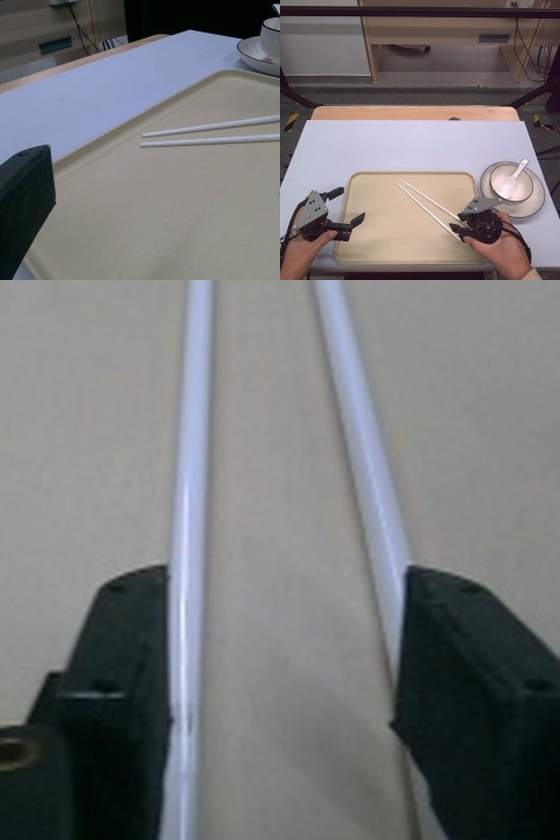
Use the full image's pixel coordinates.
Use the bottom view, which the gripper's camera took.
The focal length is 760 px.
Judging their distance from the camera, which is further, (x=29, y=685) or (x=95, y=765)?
(x=29, y=685)

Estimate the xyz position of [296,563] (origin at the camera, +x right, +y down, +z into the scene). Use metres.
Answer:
(0.003, 0.001, 0.150)

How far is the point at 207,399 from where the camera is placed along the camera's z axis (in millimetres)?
167

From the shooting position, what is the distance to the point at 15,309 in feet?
0.59

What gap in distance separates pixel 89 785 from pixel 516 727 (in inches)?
1.60

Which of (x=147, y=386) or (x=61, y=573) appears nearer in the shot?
(x=61, y=573)

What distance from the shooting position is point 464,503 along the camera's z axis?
0.16 metres

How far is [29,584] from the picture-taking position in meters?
0.15

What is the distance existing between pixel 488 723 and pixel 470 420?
10.5cm

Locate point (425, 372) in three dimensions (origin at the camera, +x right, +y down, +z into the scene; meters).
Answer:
(0.032, -0.041, 0.171)

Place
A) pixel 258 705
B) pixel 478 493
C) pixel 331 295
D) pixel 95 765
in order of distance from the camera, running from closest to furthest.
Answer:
pixel 95 765 < pixel 258 705 < pixel 478 493 < pixel 331 295

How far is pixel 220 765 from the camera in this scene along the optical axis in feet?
0.43

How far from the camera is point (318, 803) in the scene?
0.13 meters

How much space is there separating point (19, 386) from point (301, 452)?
0.07 m

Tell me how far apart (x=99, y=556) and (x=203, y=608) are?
24mm

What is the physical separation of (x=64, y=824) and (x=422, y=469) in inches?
4.69

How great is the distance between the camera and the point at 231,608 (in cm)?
14.5

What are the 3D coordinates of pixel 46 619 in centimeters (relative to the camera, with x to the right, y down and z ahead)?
(-4.5, 1.1, 14.3)

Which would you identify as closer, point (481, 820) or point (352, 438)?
point (481, 820)

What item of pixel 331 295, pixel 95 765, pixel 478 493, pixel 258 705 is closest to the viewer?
pixel 95 765

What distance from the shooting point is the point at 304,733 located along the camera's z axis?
0.443 ft

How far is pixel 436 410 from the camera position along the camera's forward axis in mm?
167

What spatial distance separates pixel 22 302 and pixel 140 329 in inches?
1.22
